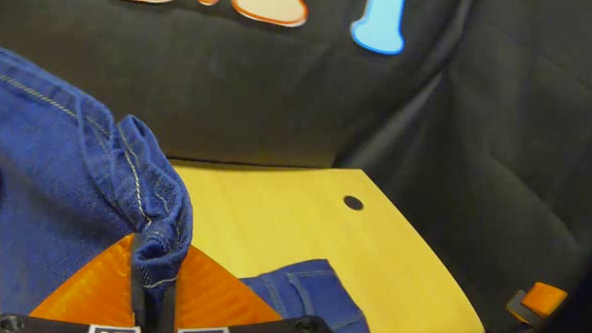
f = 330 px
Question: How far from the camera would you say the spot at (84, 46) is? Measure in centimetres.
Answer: Approximately 33.8 cm.

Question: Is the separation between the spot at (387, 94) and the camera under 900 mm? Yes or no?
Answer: yes

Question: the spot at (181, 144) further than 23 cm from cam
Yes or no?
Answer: yes

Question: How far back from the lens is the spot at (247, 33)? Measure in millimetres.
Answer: Somewhere near 434 mm.

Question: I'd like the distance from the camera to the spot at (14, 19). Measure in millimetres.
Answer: Approximately 259 mm.

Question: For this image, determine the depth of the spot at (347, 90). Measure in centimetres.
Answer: Somewhere near 60.5 cm.

